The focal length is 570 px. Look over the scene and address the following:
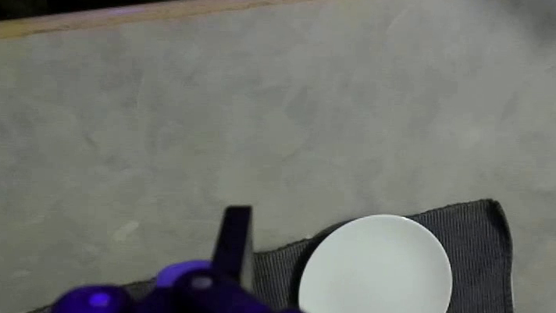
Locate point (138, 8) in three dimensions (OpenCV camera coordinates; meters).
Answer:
(-0.105, -0.113, 0.443)

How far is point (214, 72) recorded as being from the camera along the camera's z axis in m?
0.458

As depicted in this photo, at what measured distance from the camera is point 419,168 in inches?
19.65

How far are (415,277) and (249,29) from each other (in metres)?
0.260

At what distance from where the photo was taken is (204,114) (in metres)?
0.463

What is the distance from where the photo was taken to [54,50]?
43.7cm

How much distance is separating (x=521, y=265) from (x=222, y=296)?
0.492m

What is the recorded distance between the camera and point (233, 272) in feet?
0.407

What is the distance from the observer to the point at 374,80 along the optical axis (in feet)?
1.574

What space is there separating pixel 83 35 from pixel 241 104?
0.423ft

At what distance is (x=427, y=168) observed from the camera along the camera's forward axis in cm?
50.1

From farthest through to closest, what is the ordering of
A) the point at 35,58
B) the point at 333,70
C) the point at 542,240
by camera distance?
the point at 542,240, the point at 333,70, the point at 35,58

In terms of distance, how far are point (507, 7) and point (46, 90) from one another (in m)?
0.383

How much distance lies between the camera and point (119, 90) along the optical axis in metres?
0.450

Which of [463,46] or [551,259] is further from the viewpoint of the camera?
[551,259]

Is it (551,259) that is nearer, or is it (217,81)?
(217,81)

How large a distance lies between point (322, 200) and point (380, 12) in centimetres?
16.5

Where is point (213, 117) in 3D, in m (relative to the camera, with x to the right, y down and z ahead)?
(-0.051, -0.031, 0.464)

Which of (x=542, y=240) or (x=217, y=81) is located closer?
(x=217, y=81)

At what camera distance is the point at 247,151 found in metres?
0.473

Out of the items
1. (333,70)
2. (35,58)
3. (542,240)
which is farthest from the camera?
(542,240)

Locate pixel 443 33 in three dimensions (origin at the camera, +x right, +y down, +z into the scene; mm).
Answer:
(141, -104, 483)

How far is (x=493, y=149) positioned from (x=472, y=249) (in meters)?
0.093
